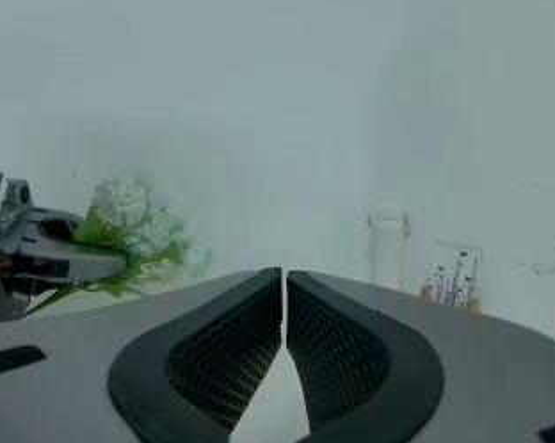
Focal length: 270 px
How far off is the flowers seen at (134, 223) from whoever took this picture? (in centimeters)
21.9 cm

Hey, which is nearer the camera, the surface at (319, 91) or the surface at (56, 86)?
the surface at (56, 86)

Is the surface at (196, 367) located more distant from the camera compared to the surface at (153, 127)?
no

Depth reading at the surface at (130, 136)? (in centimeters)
39.8 cm

